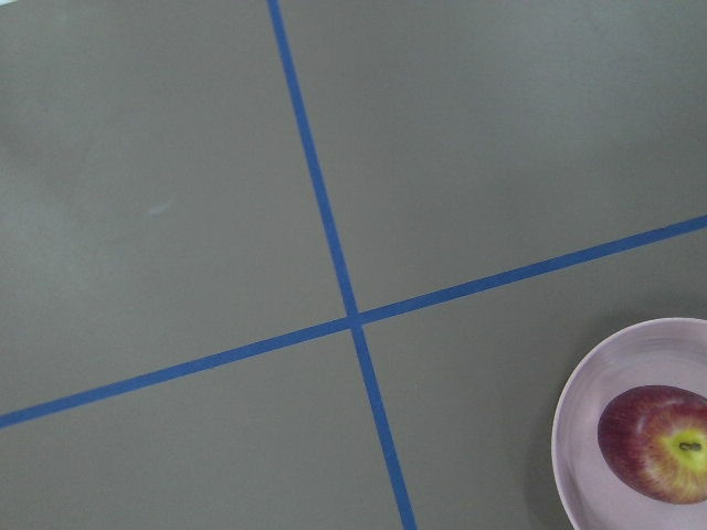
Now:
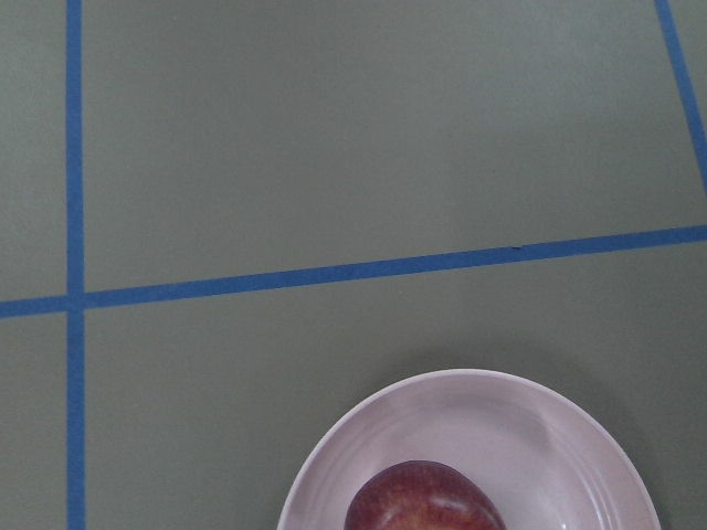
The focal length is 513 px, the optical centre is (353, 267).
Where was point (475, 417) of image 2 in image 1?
[661, 354]
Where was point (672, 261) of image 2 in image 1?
out of view
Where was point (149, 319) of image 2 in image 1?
[411, 325]
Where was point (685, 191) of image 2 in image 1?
out of view
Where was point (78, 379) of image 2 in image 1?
[371, 375]
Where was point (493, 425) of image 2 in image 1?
[674, 357]
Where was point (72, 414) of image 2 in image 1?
[373, 401]
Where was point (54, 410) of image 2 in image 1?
[359, 400]
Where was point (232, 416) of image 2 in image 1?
[487, 383]
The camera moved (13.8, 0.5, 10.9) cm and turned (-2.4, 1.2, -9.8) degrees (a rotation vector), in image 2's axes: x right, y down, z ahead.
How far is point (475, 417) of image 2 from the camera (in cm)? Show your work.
In image 1: (661, 354)
Lens distortion: small
Corrected for the turn = (661, 354) rotated by (2.4, -1.2, 9.8) degrees = (627, 380)
Parallax in x = 627 - 475 = 152 px
Pixels from centre = 627 - 353 = 274 px
Depth = (focal length * move right - pixels from centre * move ahead) / parallax = (513 * 13.8 - 274 * 10.9) / 152 = (7079.4 - 2986.6) / 152 = 4092.8 / 152 = 26.9 cm
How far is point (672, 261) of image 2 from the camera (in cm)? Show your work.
In image 1: out of view, so can't triangulate
Depth ~ 28.8 cm
